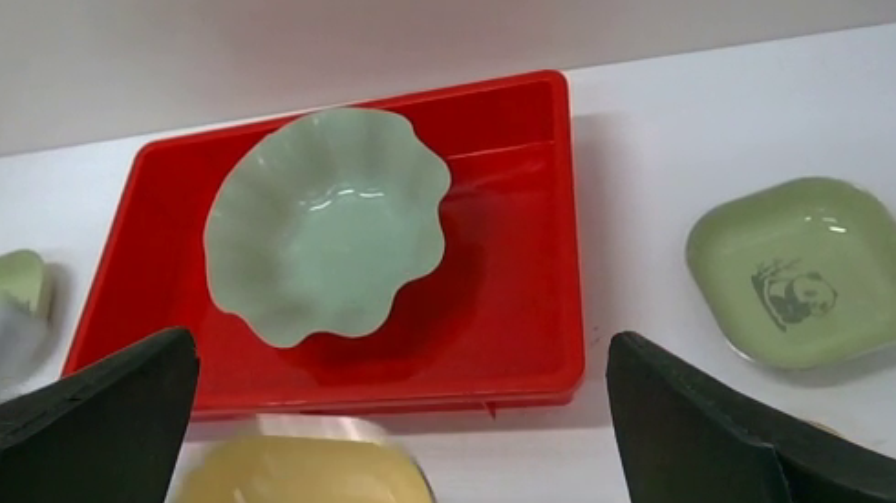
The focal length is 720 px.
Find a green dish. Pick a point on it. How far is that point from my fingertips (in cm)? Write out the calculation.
Where the fingertips would meet: at (397, 347), depth ~ 14.9 cm
Green dish: at (809, 277), depth ~ 53.3 cm
Ahead = object depth - fingertip depth = 53.3 - 14.9 = 38.4 cm
Right of the fingertips ~ 29.2 cm
Down from the fingertips ~ -0.2 cm
Total distance = sqrt(ahead**2 + right**2 + down**2) = sqrt(38.4**2 + 29.2**2 + (-0.2)**2) = 48.2 cm
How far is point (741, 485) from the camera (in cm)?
8.5
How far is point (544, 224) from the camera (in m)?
0.62
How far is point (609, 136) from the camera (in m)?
0.66
